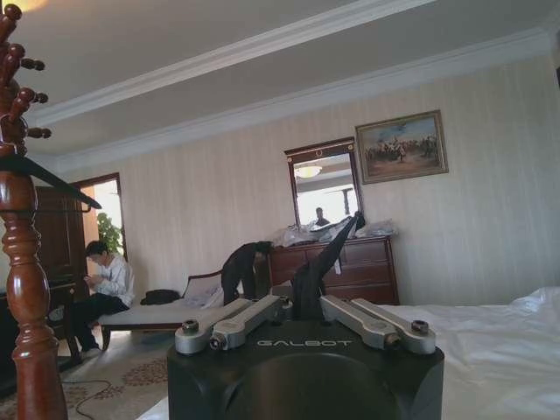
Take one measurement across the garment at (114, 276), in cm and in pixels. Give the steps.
Physical span: about 39.2 cm
Edge pixels: (101, 270), (133, 285)
Span in the image = sqrt((133 - 101)^2 + (285 - 270)^2) = 35 px
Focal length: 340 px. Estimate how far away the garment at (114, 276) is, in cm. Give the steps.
Depth = focal length * physical span / span in the image = 340 * 39.2 / 35 = 380.8 cm
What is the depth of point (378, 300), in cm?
298.5
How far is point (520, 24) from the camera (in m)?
2.924
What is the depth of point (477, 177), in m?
3.195
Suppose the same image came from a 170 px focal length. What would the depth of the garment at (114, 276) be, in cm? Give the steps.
Depth = focal length * physical span / span in the image = 170 * 39.2 / 35 = 190.4 cm
